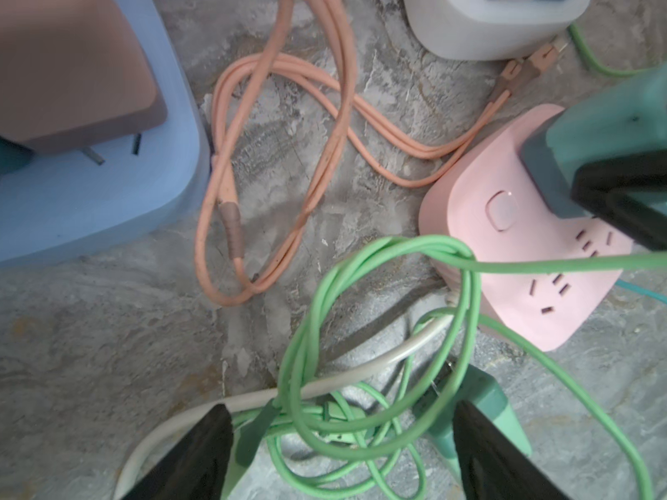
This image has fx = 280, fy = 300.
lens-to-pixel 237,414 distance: 12.6 centimeters.
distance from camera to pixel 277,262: 13.5 centimeters.
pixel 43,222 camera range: 9.3 centimeters.
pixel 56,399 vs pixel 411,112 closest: Pixel 56,399.
